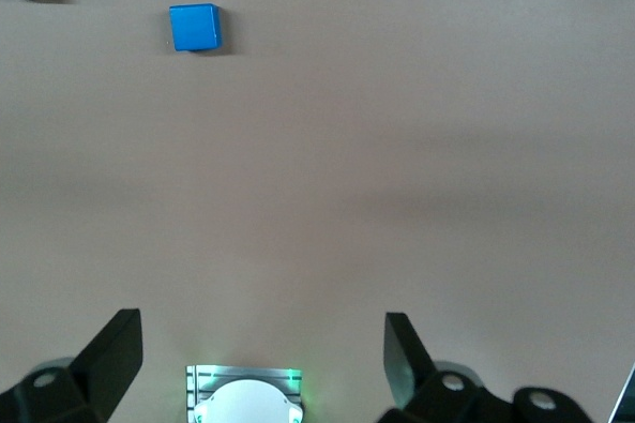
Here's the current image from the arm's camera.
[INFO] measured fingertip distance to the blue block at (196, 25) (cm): 40
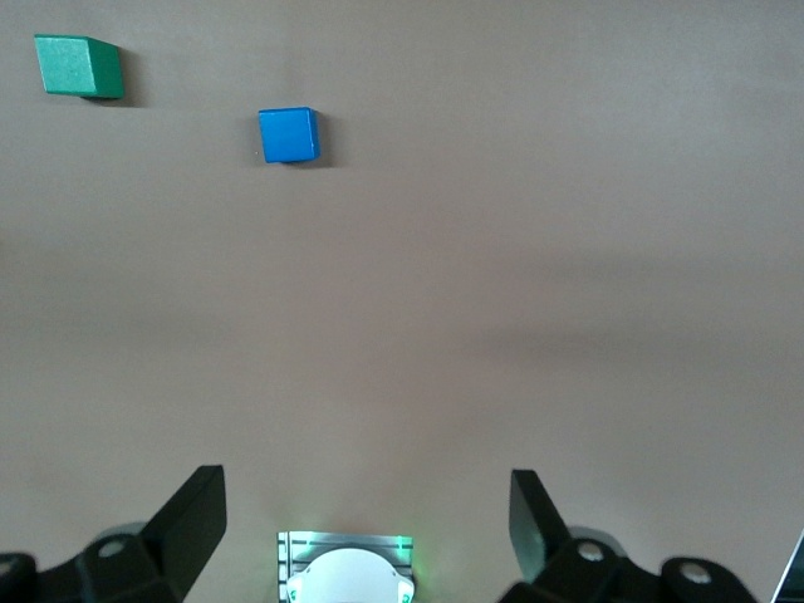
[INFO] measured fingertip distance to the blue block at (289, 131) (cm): 40
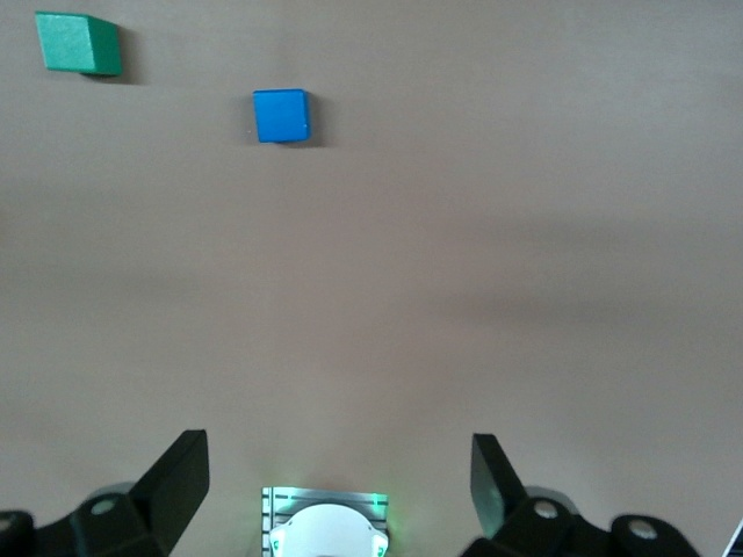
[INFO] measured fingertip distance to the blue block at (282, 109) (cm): 38
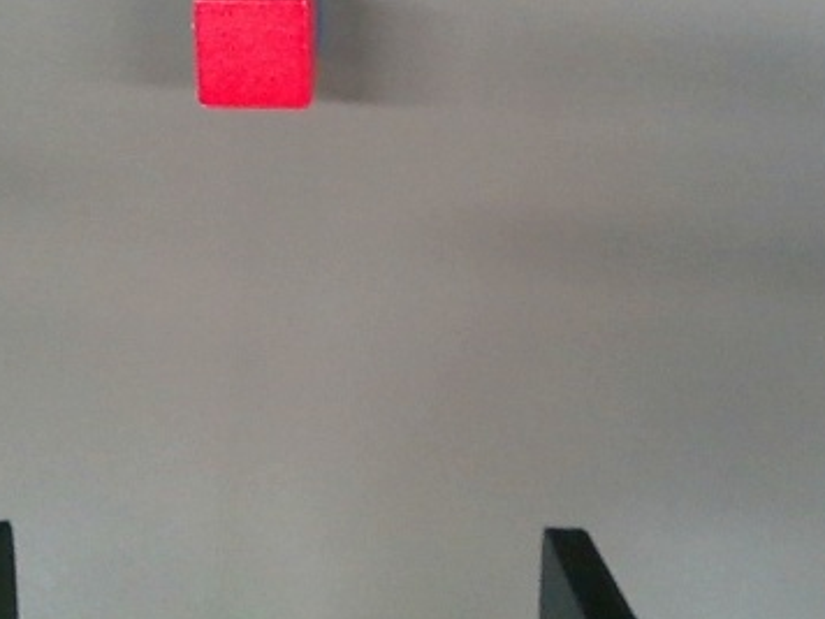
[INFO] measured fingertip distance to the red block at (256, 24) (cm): 27
